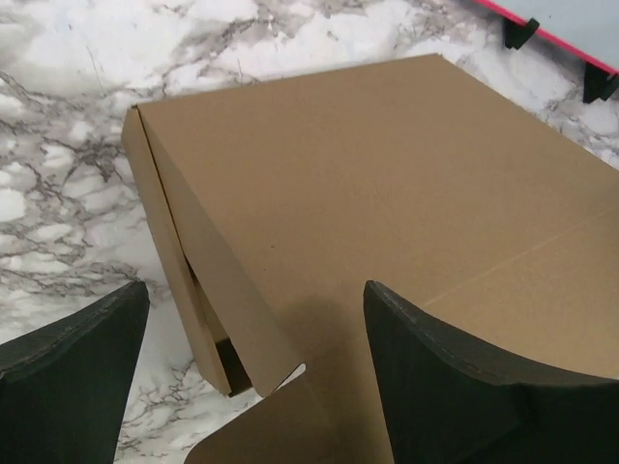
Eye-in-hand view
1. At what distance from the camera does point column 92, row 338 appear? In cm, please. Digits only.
9.7
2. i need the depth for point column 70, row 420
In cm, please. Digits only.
8.6
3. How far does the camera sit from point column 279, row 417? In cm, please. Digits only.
14.3
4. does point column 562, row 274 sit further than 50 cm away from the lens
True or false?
False
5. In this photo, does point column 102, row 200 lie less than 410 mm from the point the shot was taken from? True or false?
True
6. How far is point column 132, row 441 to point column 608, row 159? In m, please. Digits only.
0.637
